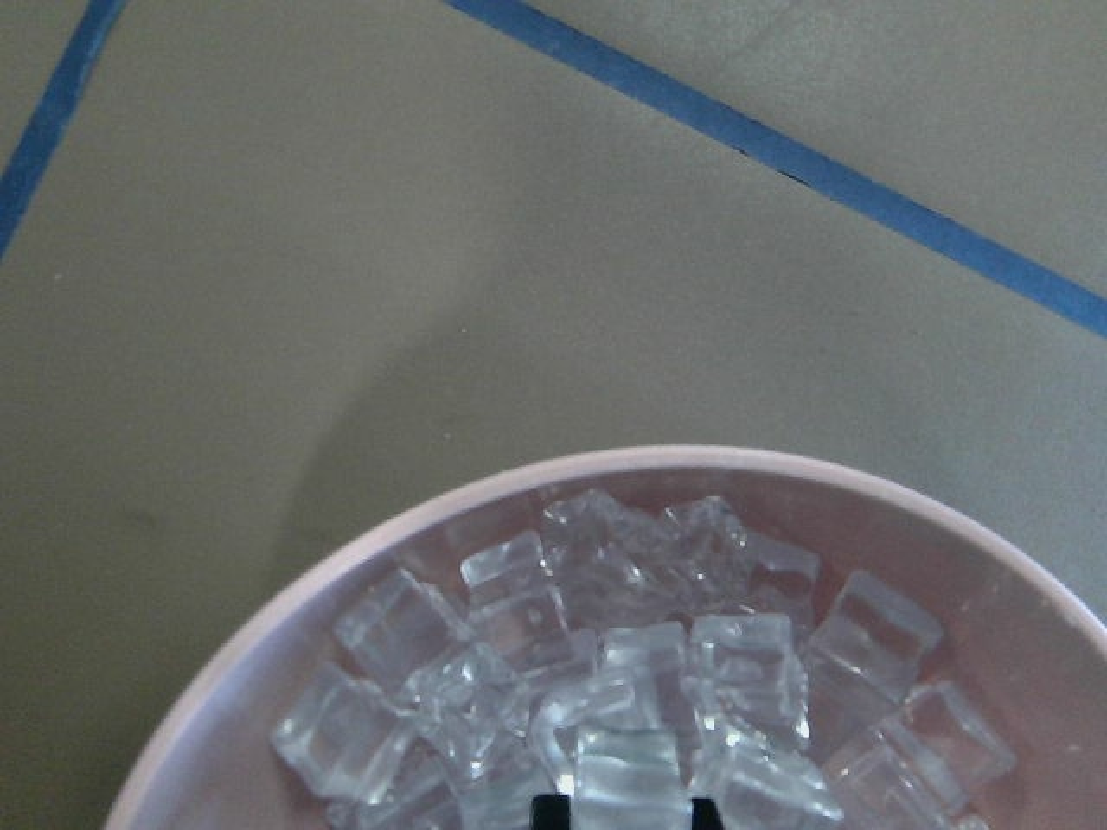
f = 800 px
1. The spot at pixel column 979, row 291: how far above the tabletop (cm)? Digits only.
0.0
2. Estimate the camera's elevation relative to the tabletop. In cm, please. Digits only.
22.7
